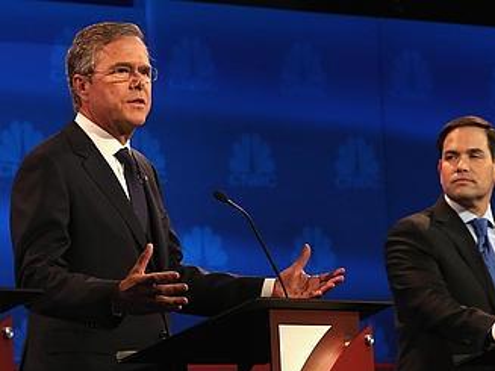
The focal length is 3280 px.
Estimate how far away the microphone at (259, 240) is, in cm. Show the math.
Edges: (215, 191), (288, 294)
Actual size across the line of sight: about 33.7 cm
Apparent size = sqrt((288 - 215)^2 + (294 - 191)^2) = 126 px
Depth = focal length * actual size / apparent size = 3280 * 33.7 / 126 = 877.3 cm
